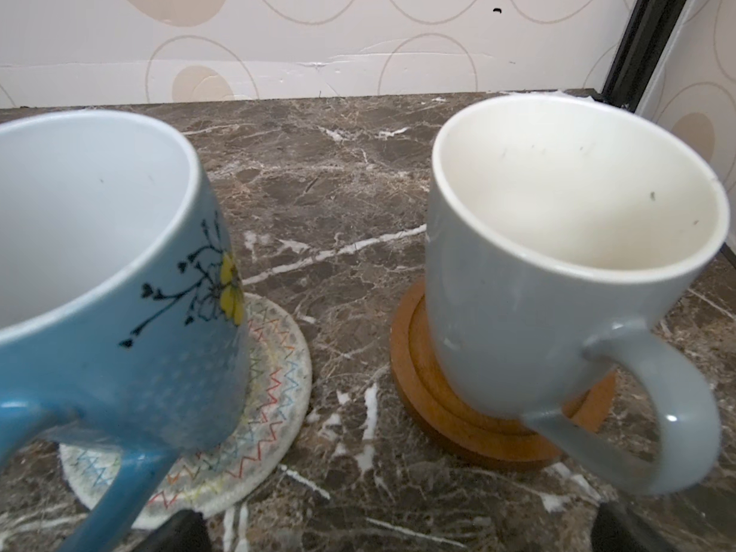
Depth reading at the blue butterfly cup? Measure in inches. 5.0 inches
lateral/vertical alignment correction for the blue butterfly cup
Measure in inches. Left: 4.5 inches and up: 1.5 inches
